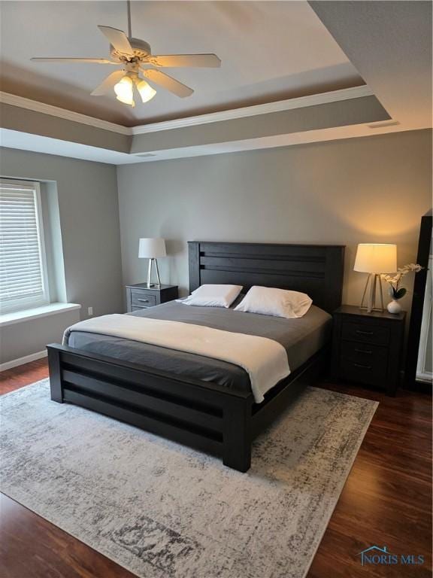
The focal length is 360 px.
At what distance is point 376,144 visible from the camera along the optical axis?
354 cm

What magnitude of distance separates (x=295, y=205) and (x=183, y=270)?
1.78 meters

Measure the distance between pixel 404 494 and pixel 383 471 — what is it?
0.19m

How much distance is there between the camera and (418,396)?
331 cm

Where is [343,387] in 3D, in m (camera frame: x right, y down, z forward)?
(1.23, 0.95, 3.53)

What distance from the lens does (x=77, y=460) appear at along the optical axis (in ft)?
7.95

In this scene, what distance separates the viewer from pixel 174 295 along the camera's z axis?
5047 mm

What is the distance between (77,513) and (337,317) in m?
2.64

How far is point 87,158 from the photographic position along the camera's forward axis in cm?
471

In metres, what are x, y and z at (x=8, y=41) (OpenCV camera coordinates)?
(-1.57, -1.86, 2.75)

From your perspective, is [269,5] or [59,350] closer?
[269,5]

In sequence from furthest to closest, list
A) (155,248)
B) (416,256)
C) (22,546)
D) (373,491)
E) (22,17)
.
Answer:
(155,248)
(416,256)
(22,17)
(373,491)
(22,546)

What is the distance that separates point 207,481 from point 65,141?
3380 mm

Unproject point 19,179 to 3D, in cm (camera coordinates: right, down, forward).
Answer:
(-231, -128, 427)

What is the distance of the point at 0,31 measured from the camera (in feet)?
8.71

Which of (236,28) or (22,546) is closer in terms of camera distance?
(22,546)

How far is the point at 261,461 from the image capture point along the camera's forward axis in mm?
2400

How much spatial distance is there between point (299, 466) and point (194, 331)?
4.20ft

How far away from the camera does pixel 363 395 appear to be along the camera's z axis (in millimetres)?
3350

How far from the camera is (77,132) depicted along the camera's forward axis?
12.4 feet

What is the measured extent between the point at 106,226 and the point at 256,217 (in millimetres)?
2279

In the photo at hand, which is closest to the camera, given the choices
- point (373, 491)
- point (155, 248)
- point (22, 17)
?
point (373, 491)

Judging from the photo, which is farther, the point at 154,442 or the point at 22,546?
the point at 154,442
